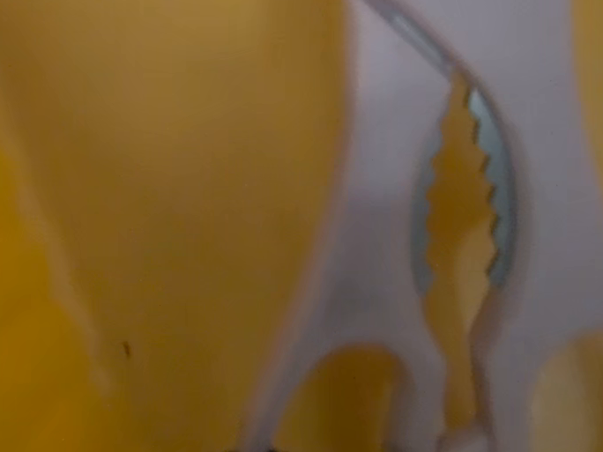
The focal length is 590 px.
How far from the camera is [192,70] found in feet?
0.324

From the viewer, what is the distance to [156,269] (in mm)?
110

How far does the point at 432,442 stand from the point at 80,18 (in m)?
0.084

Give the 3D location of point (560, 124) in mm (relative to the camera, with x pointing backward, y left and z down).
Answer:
(-76, -32, -12)

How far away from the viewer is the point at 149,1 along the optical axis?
95 millimetres

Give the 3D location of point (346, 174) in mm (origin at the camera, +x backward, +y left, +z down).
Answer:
(-78, -6, -7)

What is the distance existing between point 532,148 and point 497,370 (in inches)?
1.15

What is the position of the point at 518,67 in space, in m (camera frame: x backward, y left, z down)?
(-0.073, -0.026, -0.018)

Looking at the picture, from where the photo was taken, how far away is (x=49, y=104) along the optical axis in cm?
10.0

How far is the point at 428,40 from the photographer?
7.2 cm

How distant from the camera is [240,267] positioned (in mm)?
111

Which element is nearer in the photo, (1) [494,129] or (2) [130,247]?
(1) [494,129]

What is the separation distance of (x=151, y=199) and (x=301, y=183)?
0.028m

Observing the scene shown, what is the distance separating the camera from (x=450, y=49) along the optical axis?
7.1cm

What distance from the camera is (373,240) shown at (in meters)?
0.080

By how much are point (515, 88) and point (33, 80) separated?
0.078m

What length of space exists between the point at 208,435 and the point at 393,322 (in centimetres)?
5.4

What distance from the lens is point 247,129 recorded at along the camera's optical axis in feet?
0.336

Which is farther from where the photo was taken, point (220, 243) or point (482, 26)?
point (220, 243)

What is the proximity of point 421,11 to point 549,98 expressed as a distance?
0.064ft
